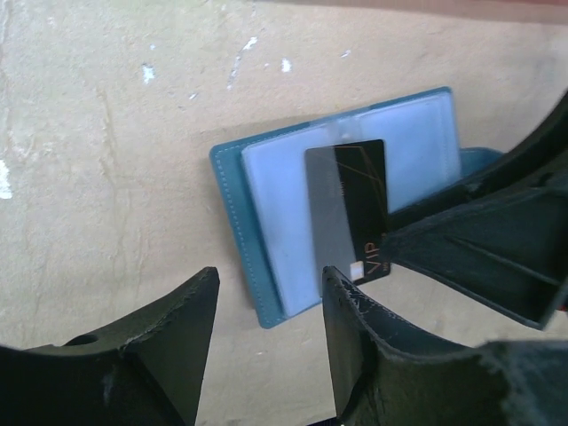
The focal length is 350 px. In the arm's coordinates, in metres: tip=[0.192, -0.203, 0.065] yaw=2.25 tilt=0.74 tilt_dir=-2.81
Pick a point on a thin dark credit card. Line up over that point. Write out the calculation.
Thin dark credit card: at (346, 173)
Spot straight below the gripper: (251, 254)
Gap right in the picture ~ 0.055 m
Gap up in the picture ~ 0.042 m
Picture right, in the arm's axes = (cos(yaw), sin(yaw)) = (cos(2.25), sin(2.25)) = (-0.628, 0.778)
Picture up, in the arm's axes = (-sin(yaw), cos(yaw)) = (-0.778, -0.628)
Move = gap right * picture right + gap up * picture up = 0.055 * (-0.628, 0.778) + 0.042 * (-0.778, -0.628) = (-0.067, 0.016) m
New position = tip + move = (0.192, -0.203) + (-0.067, 0.016) = (0.125, -0.187) m
Distance to move = sqrt((-0.067)**2 + 0.016**2) = 0.069 m
Lined up before moving (within 0.02 m)? 0.069 >= 0.02, so no
